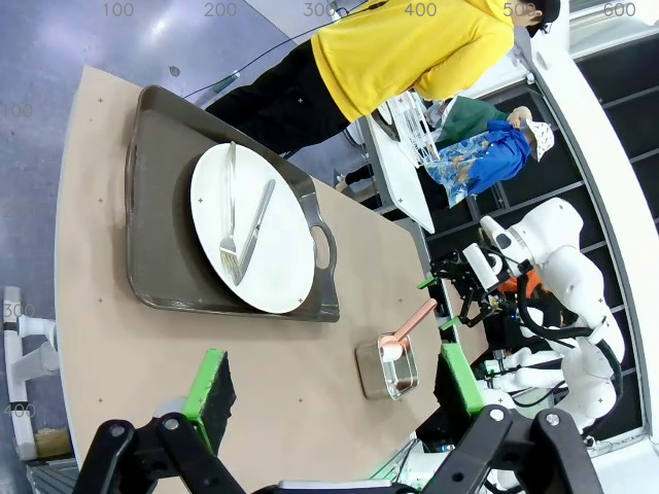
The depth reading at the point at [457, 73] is 36 inches.
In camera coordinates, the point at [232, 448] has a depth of 15 inches.
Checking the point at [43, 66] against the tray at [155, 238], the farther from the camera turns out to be the point at [43, 66].
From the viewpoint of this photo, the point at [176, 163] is 17 inches away.
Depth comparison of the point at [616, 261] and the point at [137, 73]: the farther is the point at [616, 261].
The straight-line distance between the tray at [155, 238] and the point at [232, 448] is 10 inches.
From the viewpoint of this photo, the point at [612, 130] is 128 inches away.
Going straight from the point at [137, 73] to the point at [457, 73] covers 59 inches.
